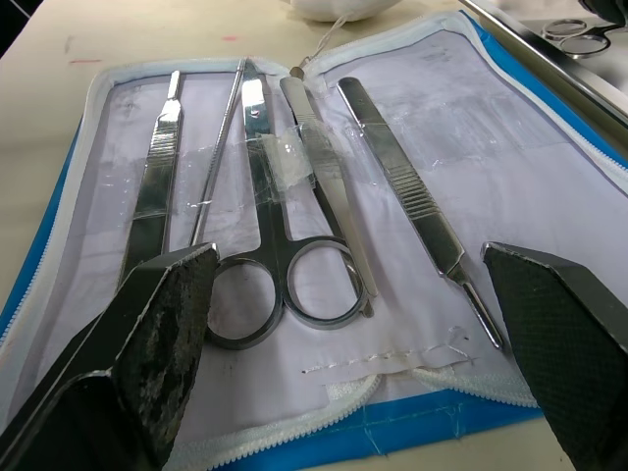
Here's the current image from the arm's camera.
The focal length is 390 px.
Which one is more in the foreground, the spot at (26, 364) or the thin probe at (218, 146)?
The spot at (26, 364) sits closer.
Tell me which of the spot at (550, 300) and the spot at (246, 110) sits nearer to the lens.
Should be the spot at (550, 300).
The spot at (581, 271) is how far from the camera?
It's 7.1 centimeters away.
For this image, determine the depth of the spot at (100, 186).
Its depth is about 12.7 centimeters.
